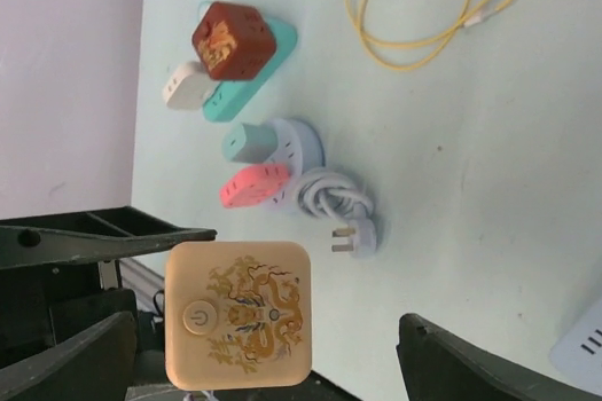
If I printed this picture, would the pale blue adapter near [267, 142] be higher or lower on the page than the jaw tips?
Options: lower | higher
higher
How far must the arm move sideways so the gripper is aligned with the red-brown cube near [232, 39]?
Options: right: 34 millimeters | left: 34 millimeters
left: 34 millimeters
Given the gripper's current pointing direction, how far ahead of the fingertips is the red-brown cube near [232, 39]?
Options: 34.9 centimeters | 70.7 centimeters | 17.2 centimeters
34.9 centimeters
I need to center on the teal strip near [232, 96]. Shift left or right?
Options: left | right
left
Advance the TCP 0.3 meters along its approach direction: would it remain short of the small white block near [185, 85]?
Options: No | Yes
Yes
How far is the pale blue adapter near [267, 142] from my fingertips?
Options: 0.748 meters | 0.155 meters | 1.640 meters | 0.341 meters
0.341 meters
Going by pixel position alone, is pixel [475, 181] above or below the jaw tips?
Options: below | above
above
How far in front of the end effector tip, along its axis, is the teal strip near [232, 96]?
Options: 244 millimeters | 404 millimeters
404 millimeters
